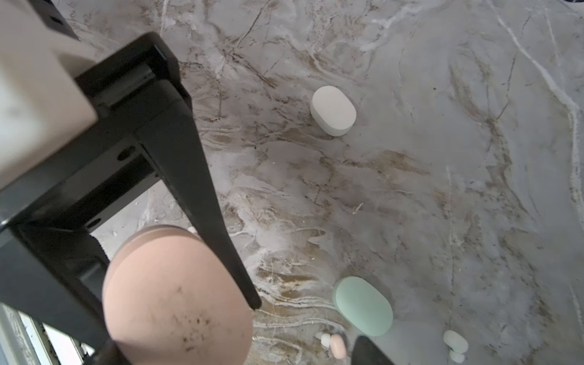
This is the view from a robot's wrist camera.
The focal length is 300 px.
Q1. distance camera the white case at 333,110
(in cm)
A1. 37.2 centimeters or so.

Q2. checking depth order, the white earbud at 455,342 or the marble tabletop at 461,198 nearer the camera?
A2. Pretty sure it's the white earbud.

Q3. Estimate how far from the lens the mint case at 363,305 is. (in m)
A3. It's about 0.314 meters away.

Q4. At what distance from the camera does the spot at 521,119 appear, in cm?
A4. The camera is 42.1 centimeters from the spot at 521,119.

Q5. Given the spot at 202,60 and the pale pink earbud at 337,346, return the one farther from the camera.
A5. The spot at 202,60 is more distant.

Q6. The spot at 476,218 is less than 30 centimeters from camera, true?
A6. No.

